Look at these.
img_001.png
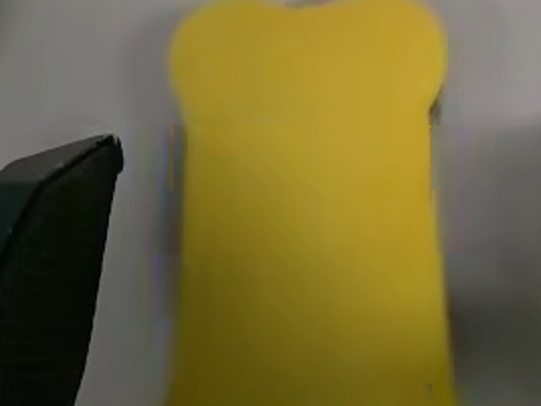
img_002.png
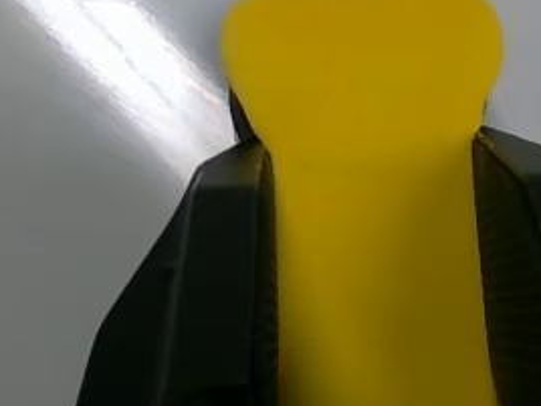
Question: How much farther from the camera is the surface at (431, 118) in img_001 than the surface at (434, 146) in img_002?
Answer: 2.7 cm

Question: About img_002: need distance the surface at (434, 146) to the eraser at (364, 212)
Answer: 1.2 cm

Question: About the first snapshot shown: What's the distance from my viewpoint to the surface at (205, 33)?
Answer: 11.1 cm

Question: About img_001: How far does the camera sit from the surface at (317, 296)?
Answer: 10.4 cm

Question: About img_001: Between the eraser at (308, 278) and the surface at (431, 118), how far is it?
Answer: 3.5 cm

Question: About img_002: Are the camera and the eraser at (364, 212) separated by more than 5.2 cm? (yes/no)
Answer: yes

